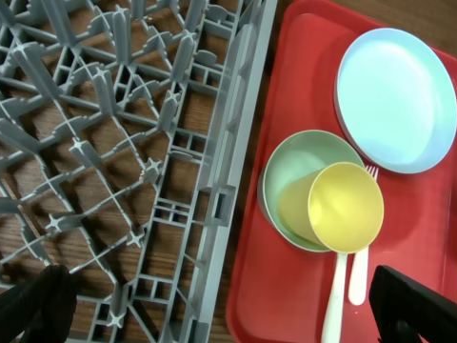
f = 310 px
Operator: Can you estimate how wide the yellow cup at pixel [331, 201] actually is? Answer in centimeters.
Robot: Probably around 8.7 centimeters.
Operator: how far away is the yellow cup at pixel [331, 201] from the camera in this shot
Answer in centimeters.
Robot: I'd say 31.2 centimeters.
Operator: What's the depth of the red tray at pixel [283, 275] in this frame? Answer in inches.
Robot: It's roughly 13.1 inches from the lens.
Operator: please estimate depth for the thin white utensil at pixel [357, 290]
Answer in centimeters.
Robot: 34.6 centimeters or so.
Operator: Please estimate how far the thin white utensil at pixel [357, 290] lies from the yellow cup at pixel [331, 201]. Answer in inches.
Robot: Around 4.6 inches.
